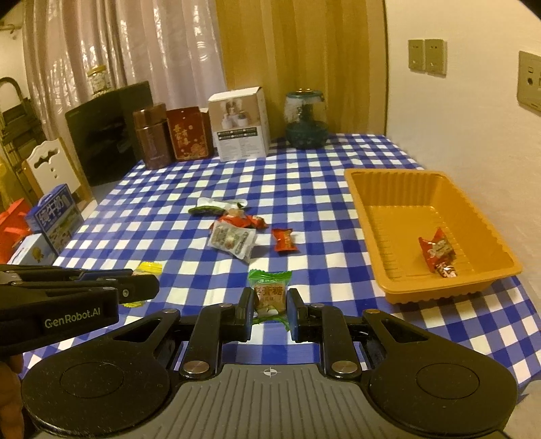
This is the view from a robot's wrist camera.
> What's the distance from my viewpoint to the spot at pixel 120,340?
0.062 m
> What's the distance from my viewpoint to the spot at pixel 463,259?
0.303 m
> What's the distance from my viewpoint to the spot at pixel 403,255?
0.334 m
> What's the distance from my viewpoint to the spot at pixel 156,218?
0.488 m
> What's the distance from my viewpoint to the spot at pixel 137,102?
0.841 m
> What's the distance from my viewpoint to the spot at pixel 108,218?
0.510 m
